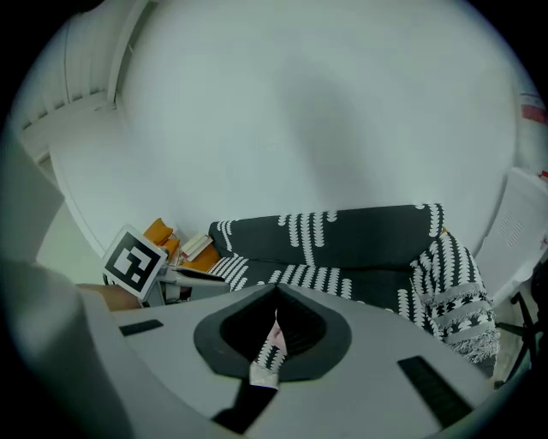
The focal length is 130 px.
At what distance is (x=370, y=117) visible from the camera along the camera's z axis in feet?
1.057

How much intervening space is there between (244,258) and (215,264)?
0.305 m

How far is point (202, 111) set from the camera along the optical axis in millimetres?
536

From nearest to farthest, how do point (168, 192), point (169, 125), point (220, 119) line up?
point (220, 119), point (169, 125), point (168, 192)

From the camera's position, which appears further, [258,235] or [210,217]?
[210,217]

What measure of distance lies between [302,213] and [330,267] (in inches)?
13.21

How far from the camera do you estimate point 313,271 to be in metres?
0.680

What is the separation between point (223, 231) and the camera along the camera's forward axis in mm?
978

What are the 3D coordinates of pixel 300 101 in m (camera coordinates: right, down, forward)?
(0.093, -0.444, 0.383)

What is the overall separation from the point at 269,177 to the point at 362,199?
0.444 meters

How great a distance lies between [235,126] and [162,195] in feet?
4.453

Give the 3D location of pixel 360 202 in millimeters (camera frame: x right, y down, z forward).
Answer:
(371, -73, 506)

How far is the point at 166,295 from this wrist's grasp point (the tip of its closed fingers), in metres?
0.147

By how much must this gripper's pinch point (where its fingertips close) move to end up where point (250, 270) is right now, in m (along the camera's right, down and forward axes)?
(-0.166, 0.301, 0.744)

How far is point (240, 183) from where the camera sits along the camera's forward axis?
0.715 m

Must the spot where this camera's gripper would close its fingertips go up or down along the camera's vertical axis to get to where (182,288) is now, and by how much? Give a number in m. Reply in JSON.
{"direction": "down", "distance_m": 0.043}

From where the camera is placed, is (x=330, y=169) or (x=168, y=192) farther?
(x=168, y=192)

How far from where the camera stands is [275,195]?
669mm

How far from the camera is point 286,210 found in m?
0.696

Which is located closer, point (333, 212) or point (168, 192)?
point (333, 212)

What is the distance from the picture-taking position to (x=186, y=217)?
1.218 metres

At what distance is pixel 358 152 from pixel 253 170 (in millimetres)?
481

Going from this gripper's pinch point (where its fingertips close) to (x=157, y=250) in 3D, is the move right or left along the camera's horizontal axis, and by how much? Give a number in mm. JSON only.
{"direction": "left", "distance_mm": 133}

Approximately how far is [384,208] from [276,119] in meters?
0.591

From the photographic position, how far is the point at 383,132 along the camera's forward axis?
0.329 meters

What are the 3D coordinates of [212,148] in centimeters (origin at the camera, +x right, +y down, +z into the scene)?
(-36.5, -41.1, 65.4)

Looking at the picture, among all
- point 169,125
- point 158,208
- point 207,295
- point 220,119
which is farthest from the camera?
point 158,208
